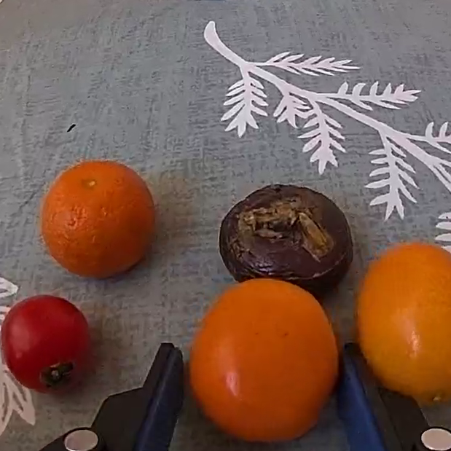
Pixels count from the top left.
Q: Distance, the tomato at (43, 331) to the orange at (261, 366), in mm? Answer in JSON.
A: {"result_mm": 61}
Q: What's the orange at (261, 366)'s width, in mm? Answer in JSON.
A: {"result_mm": 35}
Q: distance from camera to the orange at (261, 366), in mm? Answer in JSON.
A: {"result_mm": 99}
